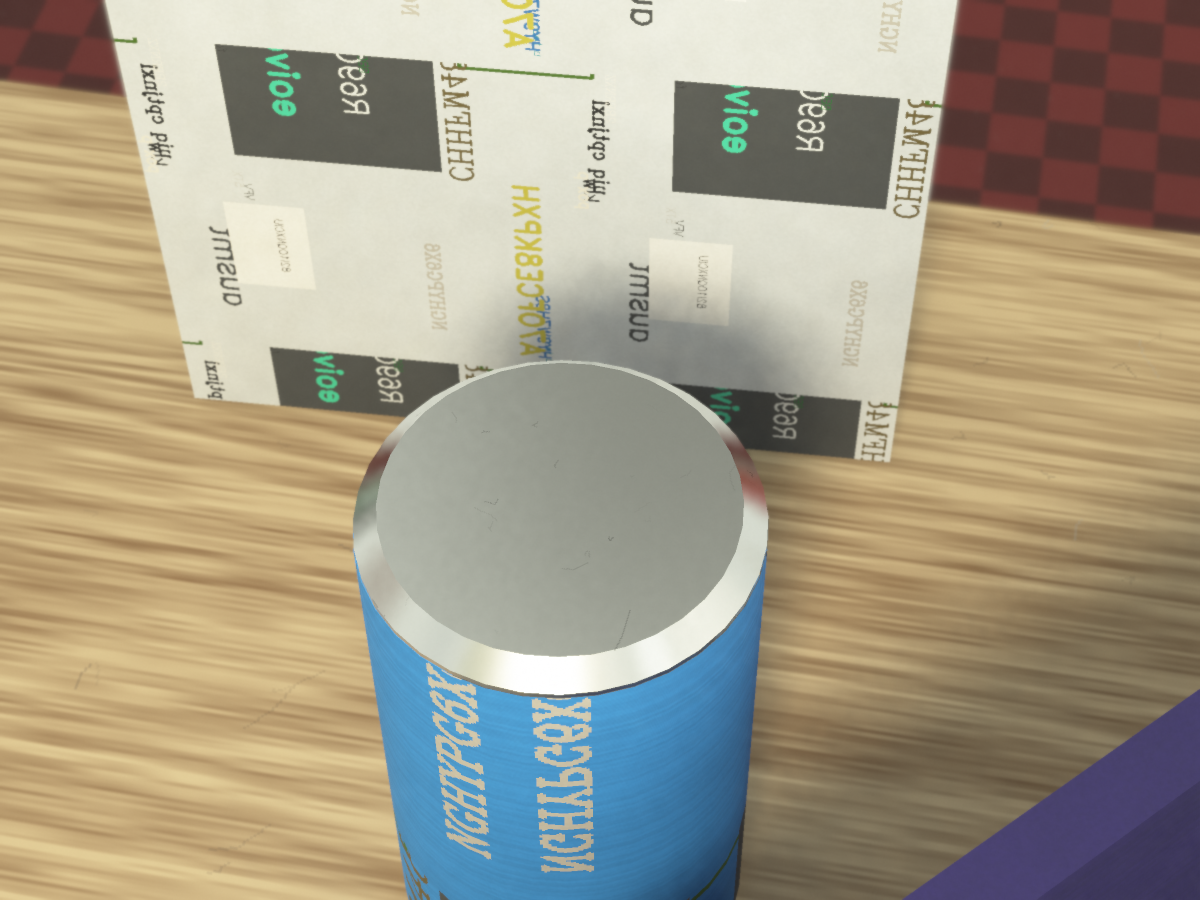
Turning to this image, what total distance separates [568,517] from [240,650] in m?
0.154

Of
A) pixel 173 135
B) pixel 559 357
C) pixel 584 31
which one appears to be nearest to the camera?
pixel 584 31

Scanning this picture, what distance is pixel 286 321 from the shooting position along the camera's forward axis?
51.3 cm

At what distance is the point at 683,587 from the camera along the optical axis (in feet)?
1.164

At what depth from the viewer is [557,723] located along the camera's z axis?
1.162 ft

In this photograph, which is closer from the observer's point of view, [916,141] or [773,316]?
[916,141]

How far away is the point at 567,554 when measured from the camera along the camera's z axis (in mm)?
359

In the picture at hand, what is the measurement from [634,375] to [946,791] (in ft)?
0.457

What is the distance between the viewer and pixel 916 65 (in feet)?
1.419

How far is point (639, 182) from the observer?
465 millimetres

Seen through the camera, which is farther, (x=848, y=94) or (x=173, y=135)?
(x=173, y=135)

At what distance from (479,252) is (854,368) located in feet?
0.279

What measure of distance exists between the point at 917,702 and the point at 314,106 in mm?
175

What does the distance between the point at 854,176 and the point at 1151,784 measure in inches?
6.32

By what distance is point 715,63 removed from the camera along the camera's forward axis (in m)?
0.438

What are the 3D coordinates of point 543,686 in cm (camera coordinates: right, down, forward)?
(-0.8, 3.5, 34.8)

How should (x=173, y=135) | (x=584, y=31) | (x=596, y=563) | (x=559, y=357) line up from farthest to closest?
(x=559, y=357), (x=173, y=135), (x=584, y=31), (x=596, y=563)

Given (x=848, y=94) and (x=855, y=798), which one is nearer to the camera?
(x=848, y=94)

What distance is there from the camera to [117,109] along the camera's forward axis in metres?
0.600

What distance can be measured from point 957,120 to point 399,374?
1.219 m

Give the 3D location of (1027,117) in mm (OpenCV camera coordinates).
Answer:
(310, -241, 1684)

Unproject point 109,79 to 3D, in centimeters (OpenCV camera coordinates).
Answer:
(-36.3, -27.4, 171.6)

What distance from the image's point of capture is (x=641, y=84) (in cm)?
44.5
